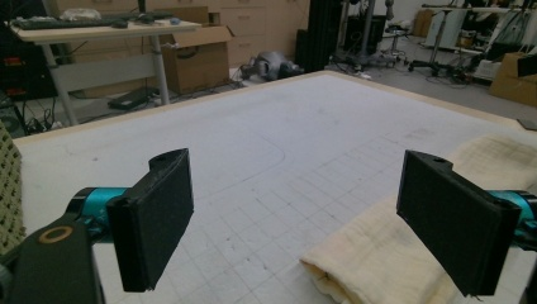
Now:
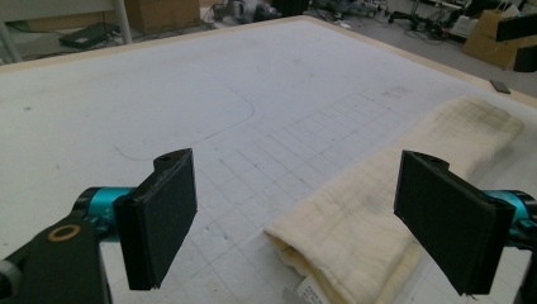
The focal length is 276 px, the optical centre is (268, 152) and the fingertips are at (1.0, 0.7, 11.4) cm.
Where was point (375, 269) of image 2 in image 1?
[409, 296]
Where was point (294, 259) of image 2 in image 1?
[330, 287]
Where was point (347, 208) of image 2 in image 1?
[377, 240]
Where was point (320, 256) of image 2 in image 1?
[354, 281]
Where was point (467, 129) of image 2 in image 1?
[494, 166]
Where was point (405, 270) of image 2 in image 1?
[441, 300]
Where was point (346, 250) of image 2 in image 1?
[379, 278]
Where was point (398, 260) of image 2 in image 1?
[432, 289]
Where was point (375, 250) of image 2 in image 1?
[408, 278]
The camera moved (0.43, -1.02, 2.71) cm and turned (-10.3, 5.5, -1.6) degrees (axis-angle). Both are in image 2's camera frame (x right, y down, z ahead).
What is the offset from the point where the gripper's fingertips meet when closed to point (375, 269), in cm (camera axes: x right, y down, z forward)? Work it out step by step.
Same point in image 1: (409, 296)
Lens distortion: small
Without the rotation = (409, 296) rotated by (10.3, -5.5, 1.6) degrees = (366, 236)
Shift in y = 236 − 269 = -33 px
Pixels from centre = 236 − 152 = 84 px
Depth = (focal length × move down − pixels from centre × move ahead) ÷ shift = (276 × (-1.02) − 84 × 2.71) ÷ (-33) = (-281.52 − 227.64) ÷ (-33) = -509.16 ÷ (-33) = 15.4 cm
Right of the camera = (x − centre x) × depth ÷ focal length = (375 − 268) × 15.4 ÷ 276 = 6.0 cm
Down from the camera = (y − centre y) × depth ÷ focal length = (269 − 152) × 15.4 ÷ 276 = 6.5 cm
From the fingertips = (right, down, depth) − fingertips = (6.0, 6.5, 15.4) − (1.0, 0.7, 11.4) = (5.0, 5.8, 4.0) cm
Between the fingers? no
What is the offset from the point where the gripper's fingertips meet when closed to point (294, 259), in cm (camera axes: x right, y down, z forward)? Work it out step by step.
Same point in image 1: (330, 287)
Lens distortion: small
Without the rotation = (330, 287) rotated by (10.3, -5.5, 1.6) degrees = (297, 230)
Shift in y = 230 − 259 = -29 px
Pixels from centre = 230 − 152 = 78 px
Depth = (focal length × move down − pixels from centre × move ahead) ÷ shift = (276 × (-1.02) − 78 × 2.71) ÷ (-29) = (-281.52 − 211.38) ÷ (-29) = -492.9 ÷ (-29) = 17.0 cm
Right of the camera = (x − centre x) × depth ÷ focal length = (294 − 268) × 17.0 ÷ 276 = 1.6 cm
Down from the camera = (y − centre y) × depth ÷ focal length = (259 − 152) × 17.0 ÷ 276 = 6.6 cm
From the fingertips = (right, down, depth) − fingertips = (1.6, 6.6, 17.0) − (1.0, 0.7, 11.4) = (0.6, 5.9, 5.6) cm
Between the fingers? no
